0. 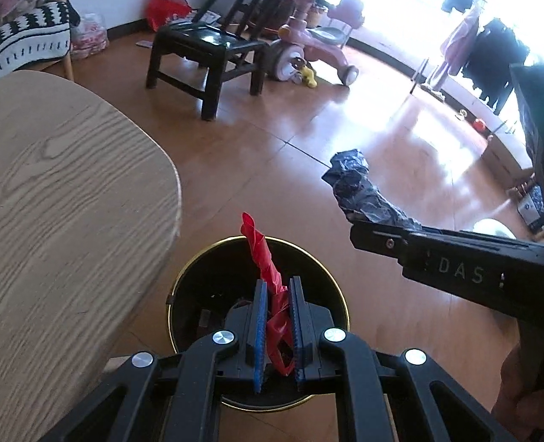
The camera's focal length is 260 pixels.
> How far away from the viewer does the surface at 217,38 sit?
32.1in
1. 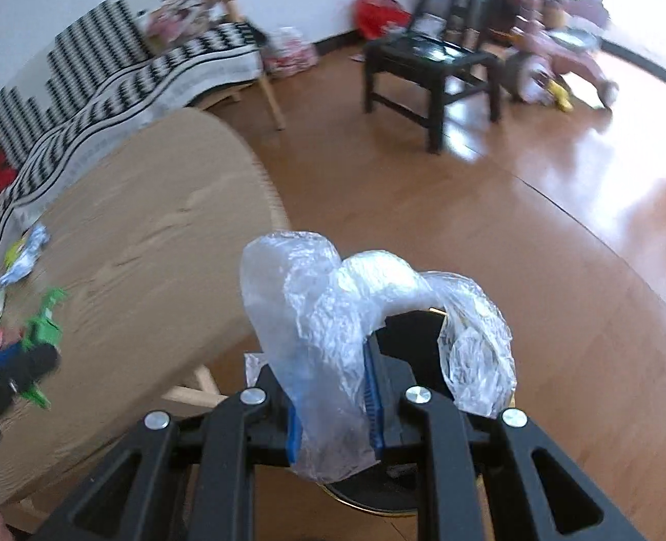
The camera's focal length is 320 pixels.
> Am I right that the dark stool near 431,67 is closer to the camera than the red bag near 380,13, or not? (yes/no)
yes
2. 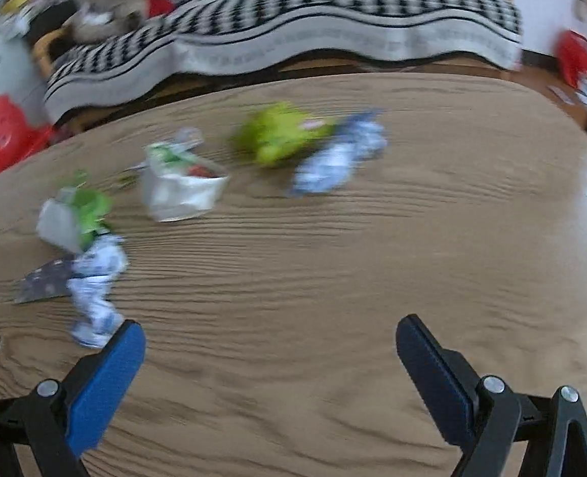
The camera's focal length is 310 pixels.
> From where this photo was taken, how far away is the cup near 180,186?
8.2in
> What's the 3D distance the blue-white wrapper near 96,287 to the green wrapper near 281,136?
7.6in
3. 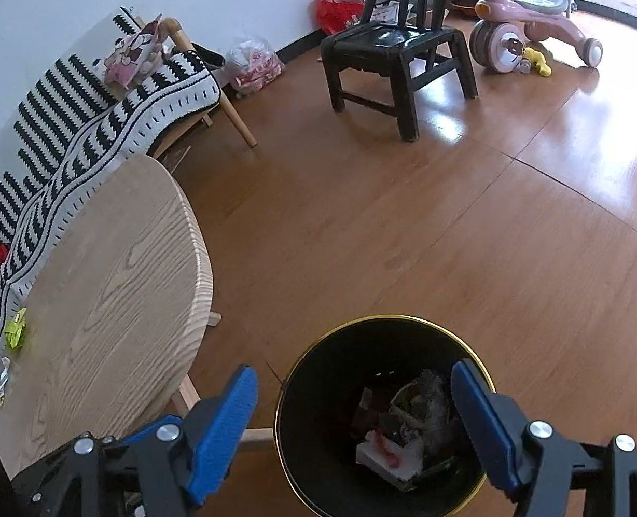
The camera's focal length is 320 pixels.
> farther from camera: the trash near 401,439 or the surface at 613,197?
the surface at 613,197
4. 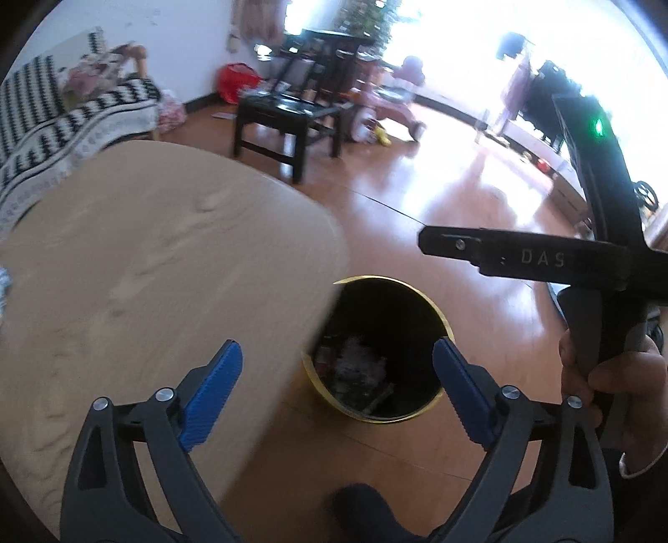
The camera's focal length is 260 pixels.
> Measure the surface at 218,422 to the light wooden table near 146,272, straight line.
5.2in
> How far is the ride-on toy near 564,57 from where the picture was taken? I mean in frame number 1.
31.1in
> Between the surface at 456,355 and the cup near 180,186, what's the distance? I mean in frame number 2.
7.7in
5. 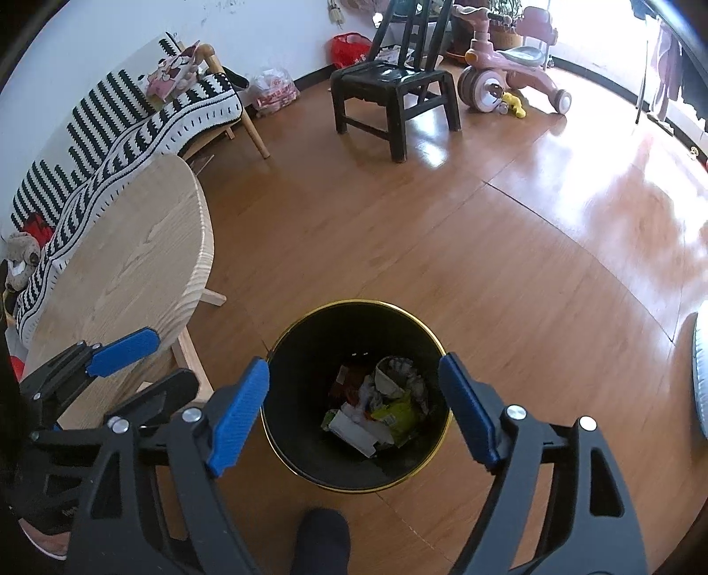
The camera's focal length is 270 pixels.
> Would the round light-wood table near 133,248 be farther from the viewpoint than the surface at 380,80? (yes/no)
no
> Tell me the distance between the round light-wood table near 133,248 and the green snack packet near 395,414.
18.0in
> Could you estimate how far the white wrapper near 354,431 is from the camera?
16.4in
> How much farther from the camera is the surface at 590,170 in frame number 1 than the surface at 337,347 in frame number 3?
13.5in
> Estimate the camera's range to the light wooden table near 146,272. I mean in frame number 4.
6.6in
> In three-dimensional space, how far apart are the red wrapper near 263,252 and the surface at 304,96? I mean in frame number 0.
50.1in
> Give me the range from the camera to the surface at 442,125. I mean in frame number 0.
67.7in
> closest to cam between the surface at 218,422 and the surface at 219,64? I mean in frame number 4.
the surface at 218,422
